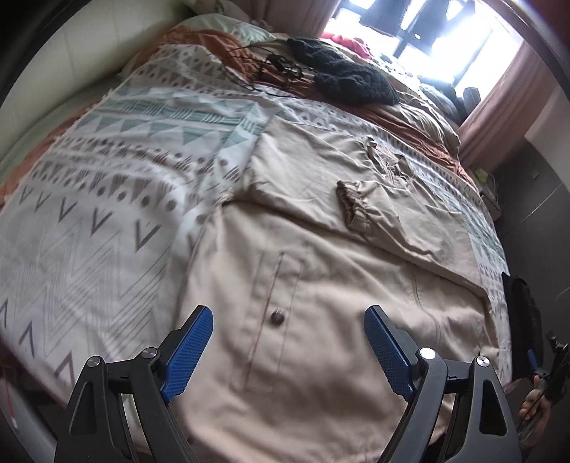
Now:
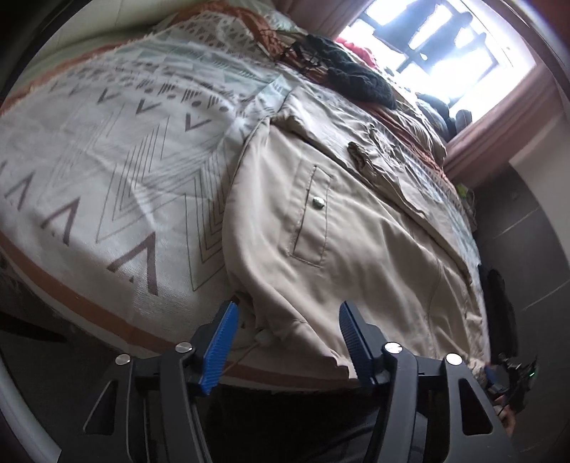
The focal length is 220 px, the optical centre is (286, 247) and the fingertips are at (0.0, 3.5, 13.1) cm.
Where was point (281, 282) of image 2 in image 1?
[230, 421]
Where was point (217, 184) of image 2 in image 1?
[168, 325]
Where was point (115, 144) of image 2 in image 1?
[80, 285]
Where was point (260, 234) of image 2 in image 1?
[209, 382]
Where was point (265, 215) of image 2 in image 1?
[214, 354]
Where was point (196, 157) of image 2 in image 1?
[148, 289]
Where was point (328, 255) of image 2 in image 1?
[280, 387]
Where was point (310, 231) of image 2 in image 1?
[261, 364]
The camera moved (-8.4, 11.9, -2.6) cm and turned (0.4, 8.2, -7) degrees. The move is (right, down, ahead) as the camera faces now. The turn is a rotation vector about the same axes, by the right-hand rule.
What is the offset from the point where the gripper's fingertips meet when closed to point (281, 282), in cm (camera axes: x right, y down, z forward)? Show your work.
Same point in image 1: (230, 421)
Lens distortion: too large to triangulate
Depth by eye ≈ 16.2 cm
Right of the camera = (x - centre x) × depth / focal length = (281 - 286) × 16.2 / 220 = -0.4 cm
Down from the camera = (y - centre y) × depth / focal length = (282 - 247) × 16.2 / 220 = 2.6 cm
From the fingertips = (right, down, depth) - fingertips = (-0.4, 2.6, 16.2) - (0.0, 3.5, 13.1) = (-0.4, -0.9, 3.1) cm
Between the fingers? no
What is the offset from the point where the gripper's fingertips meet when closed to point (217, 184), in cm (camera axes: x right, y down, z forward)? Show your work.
Same point in image 1: (168, 325)
Lens distortion: too large to triangulate
Depth by eye ≈ 19.2 cm
Right of the camera ≈ -6.5 cm
Down from the camera ≈ -5.9 cm
From the fingertips = (right, down, depth) - fingertips = (-6.5, -5.9, 19.2) - (0.0, 3.5, 13.1) = (-6.5, -9.4, 6.1) cm
Between the fingers? no
